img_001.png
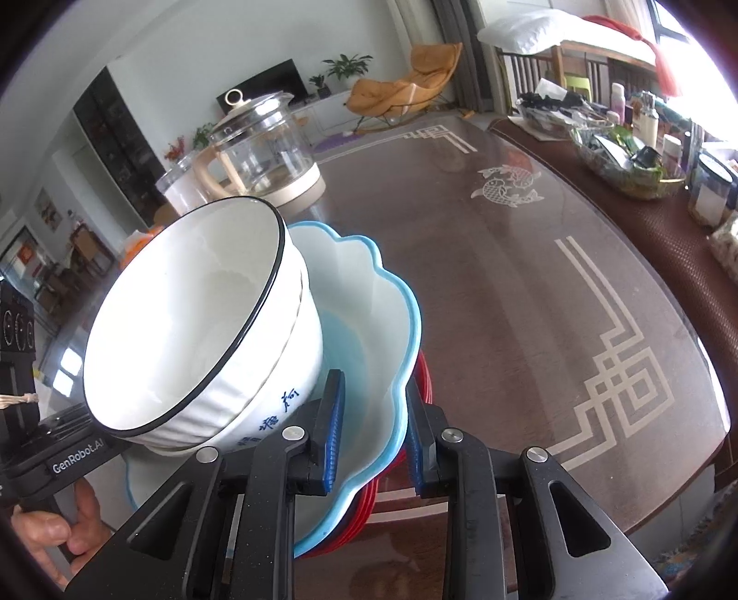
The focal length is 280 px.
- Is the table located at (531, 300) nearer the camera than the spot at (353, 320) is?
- Nope
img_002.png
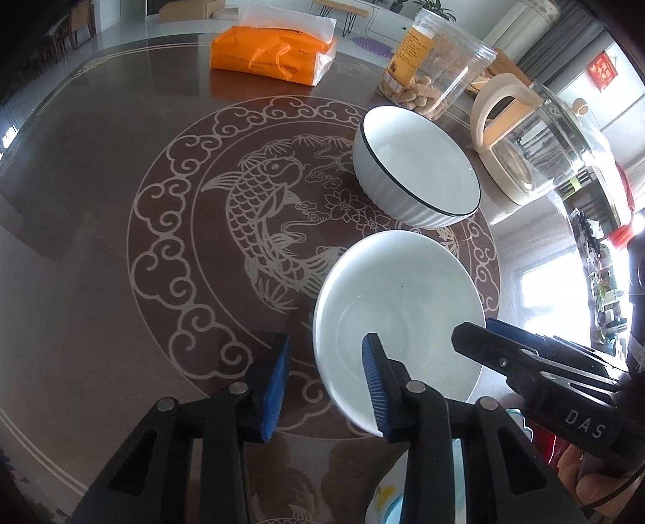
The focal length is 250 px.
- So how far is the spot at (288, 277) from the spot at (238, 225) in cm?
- About 5.2 cm
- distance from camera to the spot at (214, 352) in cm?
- About 13.9 cm
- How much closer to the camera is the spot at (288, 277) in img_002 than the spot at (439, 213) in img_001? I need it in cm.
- 12.8 cm
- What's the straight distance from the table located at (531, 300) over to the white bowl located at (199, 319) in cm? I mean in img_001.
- About 22.4 cm
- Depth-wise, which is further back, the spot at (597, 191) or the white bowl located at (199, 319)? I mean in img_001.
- The spot at (597, 191)
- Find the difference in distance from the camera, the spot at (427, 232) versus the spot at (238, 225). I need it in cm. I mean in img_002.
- About 4.9 cm
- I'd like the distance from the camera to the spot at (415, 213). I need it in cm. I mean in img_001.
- About 30.8 cm
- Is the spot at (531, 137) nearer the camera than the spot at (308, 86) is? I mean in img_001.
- Yep
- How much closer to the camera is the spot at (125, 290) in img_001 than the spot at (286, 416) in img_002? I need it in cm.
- 2.9 cm
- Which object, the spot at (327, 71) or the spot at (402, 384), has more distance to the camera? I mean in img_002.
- The spot at (327, 71)
